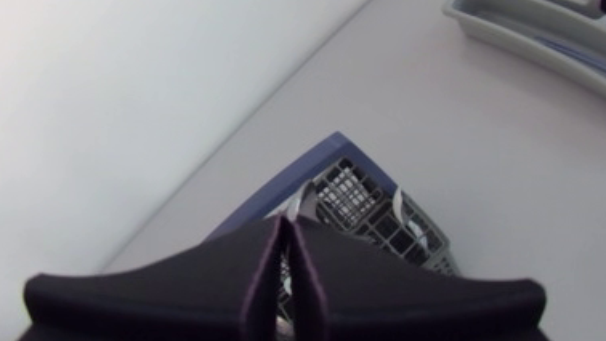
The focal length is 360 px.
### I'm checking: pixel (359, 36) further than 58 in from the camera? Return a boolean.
False

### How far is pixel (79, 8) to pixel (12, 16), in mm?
About 124 mm

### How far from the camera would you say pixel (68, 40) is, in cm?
About 48.4 cm

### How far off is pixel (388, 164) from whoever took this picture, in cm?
About 46.9 cm

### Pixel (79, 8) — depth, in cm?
About 46.9 cm

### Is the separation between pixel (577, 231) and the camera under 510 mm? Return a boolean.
True

